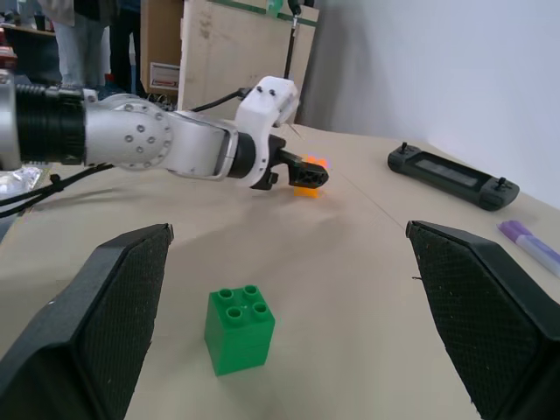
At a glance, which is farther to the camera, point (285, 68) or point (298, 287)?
point (285, 68)

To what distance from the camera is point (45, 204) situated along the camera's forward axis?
0.32m

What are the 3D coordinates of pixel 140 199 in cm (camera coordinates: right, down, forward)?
(-14.0, -0.8, 35.9)

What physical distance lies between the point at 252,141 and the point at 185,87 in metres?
0.87

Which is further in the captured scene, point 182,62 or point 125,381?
point 182,62

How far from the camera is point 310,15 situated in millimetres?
1152

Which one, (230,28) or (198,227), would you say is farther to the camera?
(230,28)

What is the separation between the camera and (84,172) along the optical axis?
0.38 metres

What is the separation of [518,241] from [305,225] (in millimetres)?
297

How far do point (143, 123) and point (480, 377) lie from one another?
0.26 metres

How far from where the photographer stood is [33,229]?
11.12 inches

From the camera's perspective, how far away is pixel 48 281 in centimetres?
23.9

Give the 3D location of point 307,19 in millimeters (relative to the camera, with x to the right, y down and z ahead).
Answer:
(111, -633, 1156)

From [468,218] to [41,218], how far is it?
0.53m

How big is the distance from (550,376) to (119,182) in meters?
0.40

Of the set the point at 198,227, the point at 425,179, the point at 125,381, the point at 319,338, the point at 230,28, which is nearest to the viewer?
the point at 125,381

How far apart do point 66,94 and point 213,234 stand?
16.4 centimetres

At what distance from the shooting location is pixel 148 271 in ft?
0.27

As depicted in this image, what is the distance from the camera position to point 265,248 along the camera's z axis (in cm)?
32.9

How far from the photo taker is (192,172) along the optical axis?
1.025 ft

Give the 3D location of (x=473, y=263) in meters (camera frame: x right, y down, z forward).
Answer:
(0.042, 0.012, 0.072)

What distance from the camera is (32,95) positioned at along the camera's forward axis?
9.03 inches

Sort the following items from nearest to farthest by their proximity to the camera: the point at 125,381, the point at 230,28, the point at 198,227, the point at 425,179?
the point at 125,381 → the point at 198,227 → the point at 425,179 → the point at 230,28
